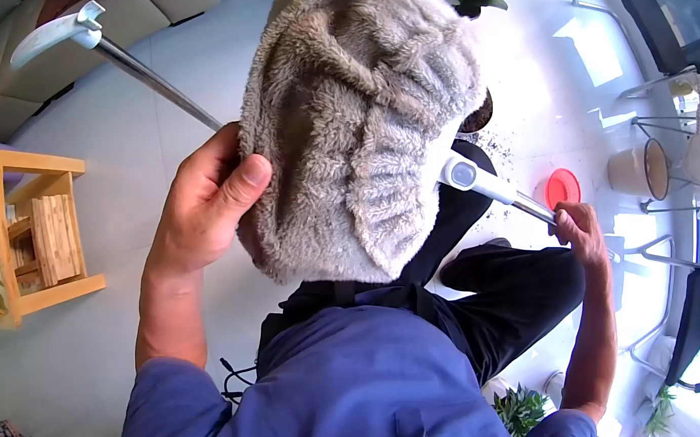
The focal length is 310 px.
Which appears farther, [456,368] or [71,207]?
[71,207]

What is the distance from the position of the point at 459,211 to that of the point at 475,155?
0.115m

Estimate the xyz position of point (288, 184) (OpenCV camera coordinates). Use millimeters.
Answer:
(-41, -23, 204)

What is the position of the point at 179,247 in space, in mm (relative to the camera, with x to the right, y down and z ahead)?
(-118, 19, 192)

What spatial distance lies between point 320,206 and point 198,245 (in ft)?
0.290

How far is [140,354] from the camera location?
0.272 metres

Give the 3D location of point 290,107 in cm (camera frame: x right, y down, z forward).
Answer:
(-3.7, -7.4, 19.3)

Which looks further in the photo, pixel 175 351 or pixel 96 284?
pixel 96 284

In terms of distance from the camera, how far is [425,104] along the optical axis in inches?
7.98

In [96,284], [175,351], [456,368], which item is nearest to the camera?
[175,351]

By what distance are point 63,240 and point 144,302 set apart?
3.067 feet

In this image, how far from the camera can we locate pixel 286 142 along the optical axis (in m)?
0.198

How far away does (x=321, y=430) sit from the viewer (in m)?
0.195

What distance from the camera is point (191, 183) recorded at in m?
0.194

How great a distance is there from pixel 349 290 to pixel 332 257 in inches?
9.66

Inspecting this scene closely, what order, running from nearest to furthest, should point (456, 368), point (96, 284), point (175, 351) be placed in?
point (175, 351), point (456, 368), point (96, 284)

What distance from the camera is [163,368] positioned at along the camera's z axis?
9.70 inches

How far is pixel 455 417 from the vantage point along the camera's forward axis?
0.234m

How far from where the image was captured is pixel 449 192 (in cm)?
39.3

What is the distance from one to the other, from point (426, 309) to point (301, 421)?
30.9 centimetres

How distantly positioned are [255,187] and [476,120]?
0.853 metres

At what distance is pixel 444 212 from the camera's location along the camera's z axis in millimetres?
420
